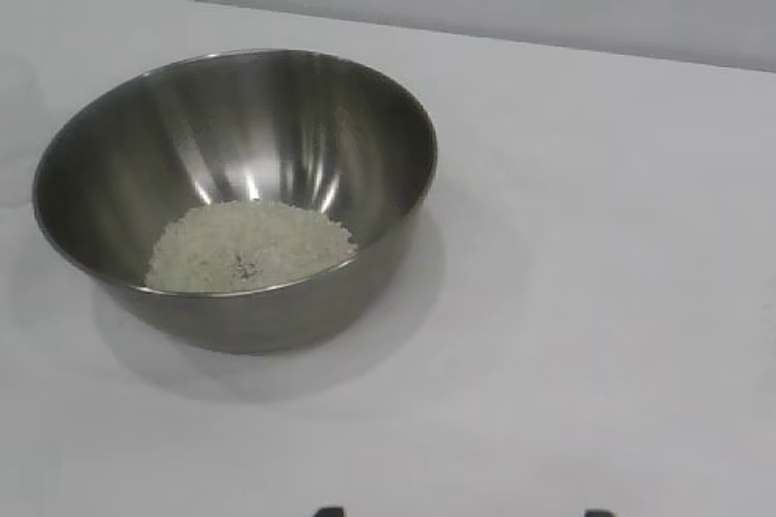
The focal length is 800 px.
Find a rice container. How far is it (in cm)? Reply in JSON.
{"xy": [236, 188], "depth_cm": 39.6}
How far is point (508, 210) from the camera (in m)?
0.40
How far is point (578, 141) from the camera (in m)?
0.43
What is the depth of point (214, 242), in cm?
37.6
